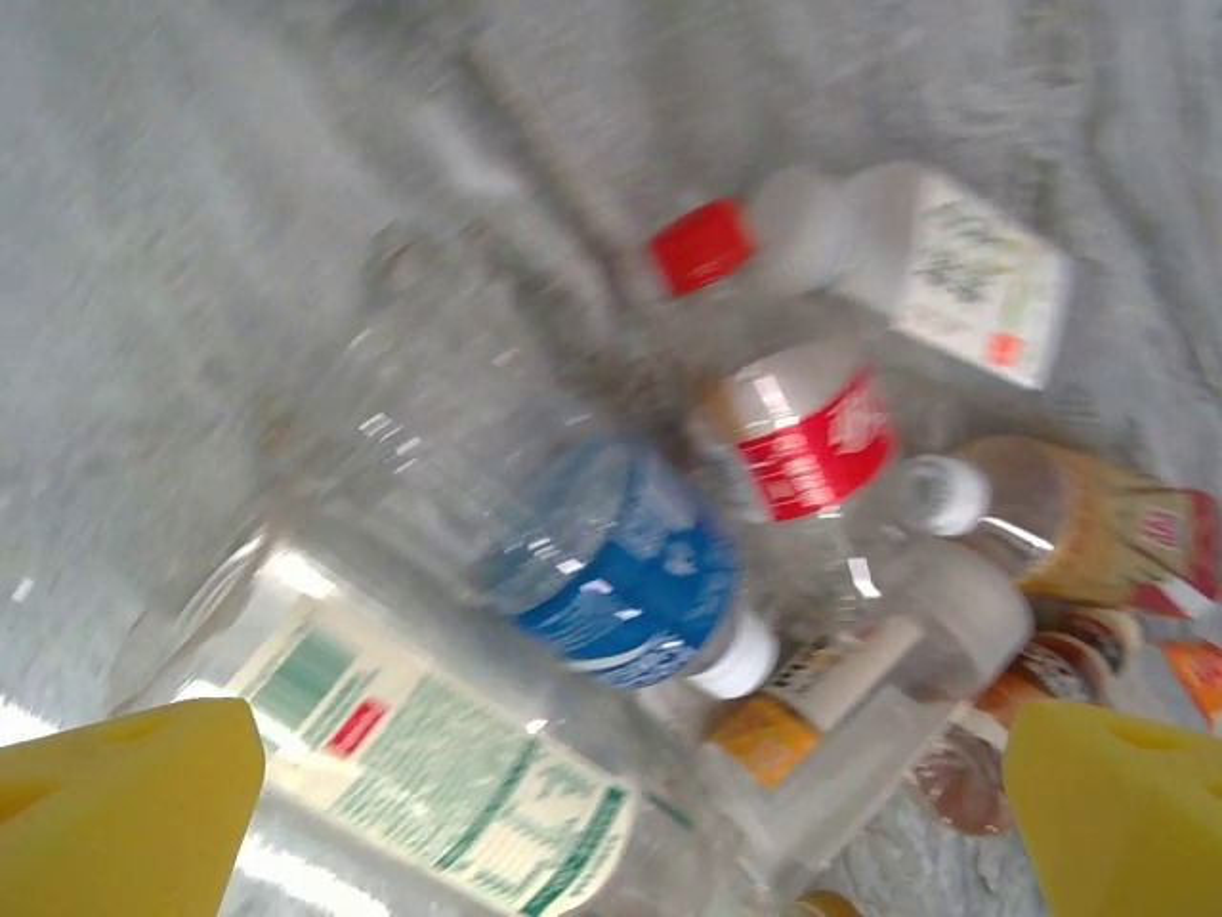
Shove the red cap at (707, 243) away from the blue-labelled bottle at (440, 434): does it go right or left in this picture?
right
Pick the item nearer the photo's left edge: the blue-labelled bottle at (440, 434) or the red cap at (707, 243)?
the blue-labelled bottle
